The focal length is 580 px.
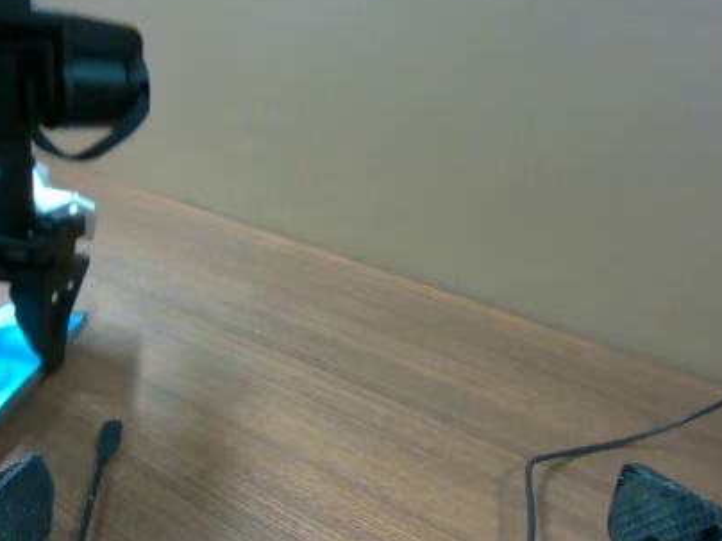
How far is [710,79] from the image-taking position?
1.623 ft

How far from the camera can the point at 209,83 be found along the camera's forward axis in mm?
696

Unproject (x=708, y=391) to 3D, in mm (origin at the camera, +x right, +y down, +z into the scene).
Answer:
(318, 112, 542)

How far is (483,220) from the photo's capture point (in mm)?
611

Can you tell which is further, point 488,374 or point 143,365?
point 488,374

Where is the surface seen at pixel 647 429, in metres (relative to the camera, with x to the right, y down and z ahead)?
(0.228, 0.127, 0.470)

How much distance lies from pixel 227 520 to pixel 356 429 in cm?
11.9

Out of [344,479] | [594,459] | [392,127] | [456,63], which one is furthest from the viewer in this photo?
[392,127]

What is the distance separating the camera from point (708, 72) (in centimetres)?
49.4

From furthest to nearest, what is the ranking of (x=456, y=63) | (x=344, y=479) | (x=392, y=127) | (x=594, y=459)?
(x=392, y=127) > (x=456, y=63) > (x=594, y=459) > (x=344, y=479)

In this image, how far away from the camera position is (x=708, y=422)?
1.631 ft

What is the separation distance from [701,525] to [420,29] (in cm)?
57.1

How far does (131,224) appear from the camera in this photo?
669 millimetres

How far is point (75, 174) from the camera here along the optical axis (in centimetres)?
79.7

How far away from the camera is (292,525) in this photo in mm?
318

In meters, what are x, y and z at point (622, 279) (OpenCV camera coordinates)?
(0.253, 0.009, 0.574)

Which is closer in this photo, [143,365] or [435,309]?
[143,365]

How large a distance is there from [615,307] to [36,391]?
1.692 ft

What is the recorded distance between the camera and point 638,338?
1.917ft

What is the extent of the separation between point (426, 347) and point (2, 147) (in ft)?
1.191

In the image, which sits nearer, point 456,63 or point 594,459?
point 594,459

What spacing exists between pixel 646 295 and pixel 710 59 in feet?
0.700

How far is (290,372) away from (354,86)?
32.9cm
